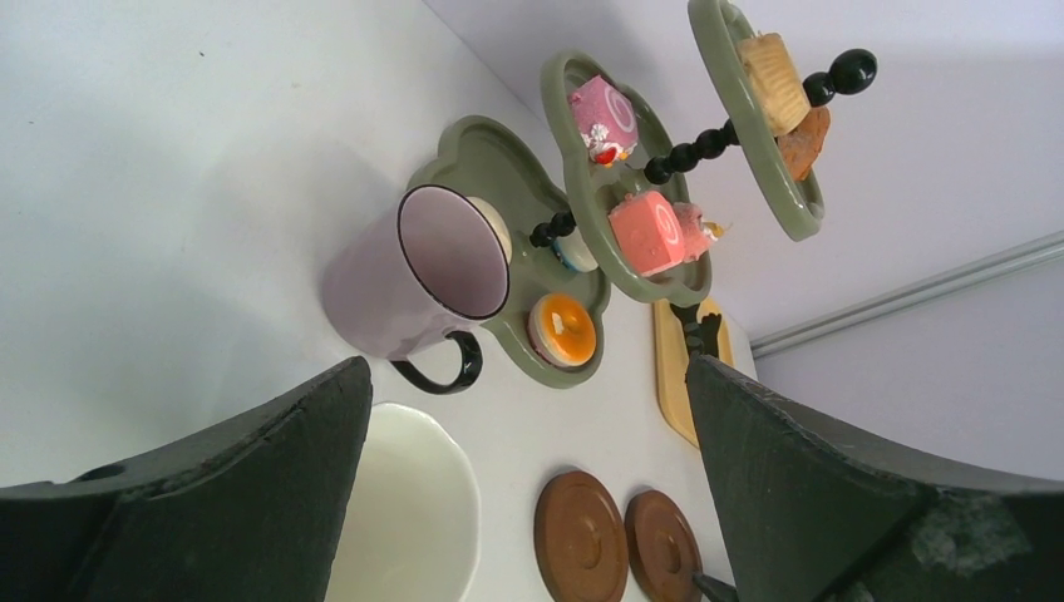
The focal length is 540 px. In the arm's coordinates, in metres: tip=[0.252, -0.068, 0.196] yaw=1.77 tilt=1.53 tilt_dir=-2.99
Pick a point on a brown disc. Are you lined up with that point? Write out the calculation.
Brown disc: at (581, 544)
Where the gripper would land if lowered vertically: (224, 501)
Error right in the image ≈ 0.268 m
Error up in the image ≈ 0.020 m (as if seen from straight overhead; perspective puts the point's pixel below the landing spot)
Image right, in the arm's axes = (cos(yaw), sin(yaw)) = (cos(1.77), sin(1.77)) = (-0.198, 0.980)
Image up, in the arm's axes = (-sin(yaw), cos(yaw)) = (-0.980, -0.198)
Move = error right * image right + error up * image up = 0.268 * (-0.198, 0.980) + 0.020 * (-0.980, -0.198) = (-0.073, 0.259) m
New position = tip + move = (0.252, -0.068) + (-0.073, 0.259) = (0.179, 0.191) m
Distance to move = sqrt((-0.073)^2 + 0.259^2) = 0.269 m
Lined up (within 0.02 m)? 0.269 >= 0.02, so no
